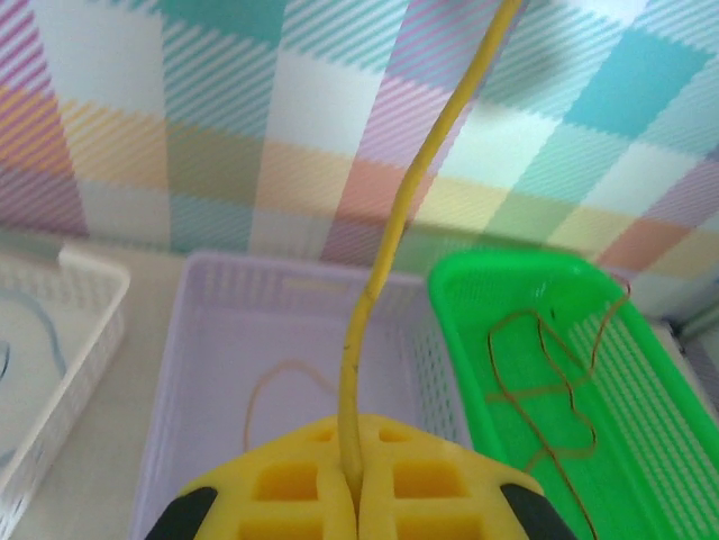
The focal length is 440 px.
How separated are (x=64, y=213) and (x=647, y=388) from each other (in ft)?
2.18

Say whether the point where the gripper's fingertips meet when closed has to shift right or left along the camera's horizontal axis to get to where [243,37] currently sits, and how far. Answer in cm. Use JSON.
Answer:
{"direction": "left", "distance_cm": 8.5}

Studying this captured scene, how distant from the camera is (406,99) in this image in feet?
1.26

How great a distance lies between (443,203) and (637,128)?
0.20 metres

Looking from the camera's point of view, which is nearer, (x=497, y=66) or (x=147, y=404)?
(x=497, y=66)

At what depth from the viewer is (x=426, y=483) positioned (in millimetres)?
72

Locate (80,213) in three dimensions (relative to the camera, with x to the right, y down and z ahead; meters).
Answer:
(-0.292, -0.062, 0.468)

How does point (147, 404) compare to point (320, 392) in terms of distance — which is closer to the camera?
point (147, 404)

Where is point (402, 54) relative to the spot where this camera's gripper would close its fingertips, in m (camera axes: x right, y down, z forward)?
(0.039, -0.210, 0.261)

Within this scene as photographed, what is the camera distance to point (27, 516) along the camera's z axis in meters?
0.33

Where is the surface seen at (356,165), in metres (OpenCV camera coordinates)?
(0.004, -0.105, 0.440)

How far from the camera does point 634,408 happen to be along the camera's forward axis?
49.6cm

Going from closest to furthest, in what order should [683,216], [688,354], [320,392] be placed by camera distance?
1. [320,392]
2. [683,216]
3. [688,354]

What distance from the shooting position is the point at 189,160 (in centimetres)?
42.4

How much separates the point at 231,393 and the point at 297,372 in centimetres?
6.8

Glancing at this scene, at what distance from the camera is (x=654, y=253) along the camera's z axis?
1.881ft

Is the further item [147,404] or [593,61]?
[147,404]

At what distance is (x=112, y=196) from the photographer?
0.45m

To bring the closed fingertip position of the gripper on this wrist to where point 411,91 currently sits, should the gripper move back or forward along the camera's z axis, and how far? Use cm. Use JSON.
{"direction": "forward", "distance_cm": 28.7}

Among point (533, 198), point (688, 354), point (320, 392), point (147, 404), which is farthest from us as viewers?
point (688, 354)

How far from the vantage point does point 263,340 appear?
46.4 centimetres

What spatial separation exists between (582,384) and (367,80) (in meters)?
0.44

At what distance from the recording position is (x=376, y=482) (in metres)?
0.07

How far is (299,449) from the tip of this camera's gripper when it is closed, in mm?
21

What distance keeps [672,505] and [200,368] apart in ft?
1.64

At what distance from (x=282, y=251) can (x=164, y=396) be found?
0.790 feet

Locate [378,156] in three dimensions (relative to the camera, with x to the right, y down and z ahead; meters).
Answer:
(0.024, -0.112, 0.432)
